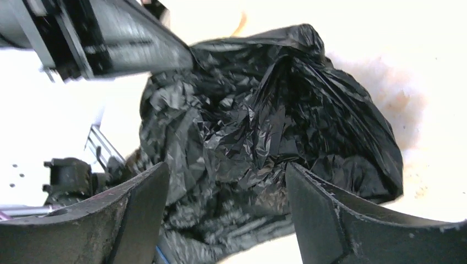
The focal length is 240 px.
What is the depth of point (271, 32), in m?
0.172
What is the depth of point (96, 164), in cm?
65.3
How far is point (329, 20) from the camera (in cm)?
28.1
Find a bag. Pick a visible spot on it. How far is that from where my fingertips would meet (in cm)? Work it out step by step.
Where the fingertips would meet: pixel (227, 166), depth ~ 14.9 cm
Bag: pixel (251, 113), depth ~ 17.1 cm
Forward = object depth - fingertip depth = 17.1 - 14.9 = 2.2 cm
Right of the fingertips ~ 1.7 cm
Down from the fingertips ~ -3.5 cm
Straight-line distance = sqrt(forward**2 + right**2 + down**2) = sqrt(2.2**2 + 1.7**2 + (-3.5)**2) = 4.5 cm
